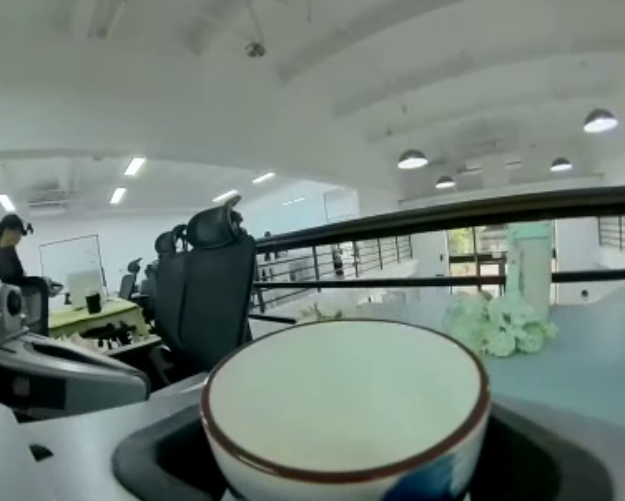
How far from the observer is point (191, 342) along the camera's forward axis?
3.177 feet

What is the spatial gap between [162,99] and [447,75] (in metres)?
4.060

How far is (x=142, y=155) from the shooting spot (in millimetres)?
2501

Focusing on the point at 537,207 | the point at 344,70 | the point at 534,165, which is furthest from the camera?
the point at 534,165

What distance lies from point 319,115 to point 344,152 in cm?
94.4

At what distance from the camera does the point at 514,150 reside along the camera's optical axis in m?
4.424

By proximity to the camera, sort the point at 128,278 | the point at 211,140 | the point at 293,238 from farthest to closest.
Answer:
1. the point at 211,140
2. the point at 128,278
3. the point at 293,238

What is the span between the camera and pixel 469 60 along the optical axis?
2881 mm

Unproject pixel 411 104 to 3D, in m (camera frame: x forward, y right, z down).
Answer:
(4.067, 1.729, -2.721)

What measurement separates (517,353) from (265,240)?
3.465 ft

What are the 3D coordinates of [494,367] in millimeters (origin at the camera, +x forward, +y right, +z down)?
(257, 236, 152)

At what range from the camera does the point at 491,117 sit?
12.855ft

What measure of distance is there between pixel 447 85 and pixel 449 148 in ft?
6.660

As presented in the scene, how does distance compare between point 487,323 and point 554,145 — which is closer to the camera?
point 487,323

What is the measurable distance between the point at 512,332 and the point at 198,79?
3756mm

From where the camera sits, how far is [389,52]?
306.0 cm

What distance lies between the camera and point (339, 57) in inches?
127.29

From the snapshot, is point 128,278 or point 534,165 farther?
point 534,165

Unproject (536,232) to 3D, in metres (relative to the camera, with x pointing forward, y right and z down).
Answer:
(0.335, 0.382, -0.039)

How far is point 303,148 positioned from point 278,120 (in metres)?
0.650

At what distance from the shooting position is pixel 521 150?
169.97 inches

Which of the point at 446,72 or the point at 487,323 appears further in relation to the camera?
the point at 446,72

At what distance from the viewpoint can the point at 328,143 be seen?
458.7cm
